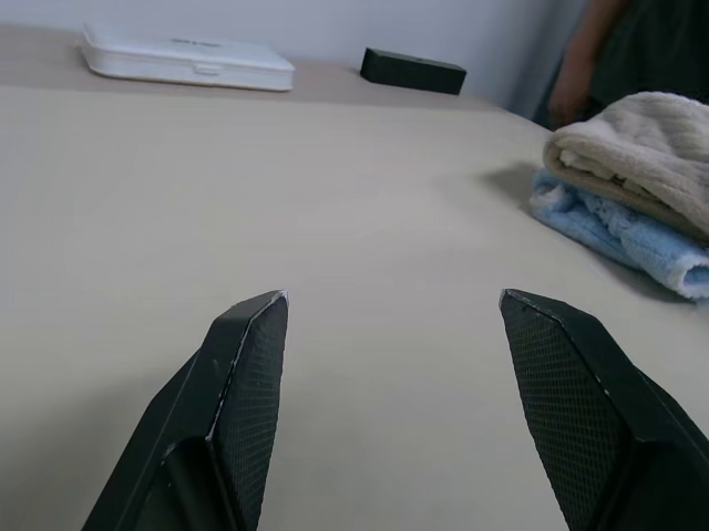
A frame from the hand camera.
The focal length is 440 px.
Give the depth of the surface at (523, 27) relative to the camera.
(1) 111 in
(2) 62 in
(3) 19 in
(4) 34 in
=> (4)
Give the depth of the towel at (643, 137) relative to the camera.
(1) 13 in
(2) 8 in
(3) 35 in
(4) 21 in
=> (1)
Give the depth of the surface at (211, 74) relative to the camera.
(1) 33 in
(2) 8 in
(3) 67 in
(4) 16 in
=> (4)
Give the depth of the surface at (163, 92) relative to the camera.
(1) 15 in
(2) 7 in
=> (1)
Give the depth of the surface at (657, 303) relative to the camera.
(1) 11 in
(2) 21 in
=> (1)
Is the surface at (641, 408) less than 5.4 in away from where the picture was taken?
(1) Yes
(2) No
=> (1)
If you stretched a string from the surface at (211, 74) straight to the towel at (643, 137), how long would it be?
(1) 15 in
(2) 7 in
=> (1)
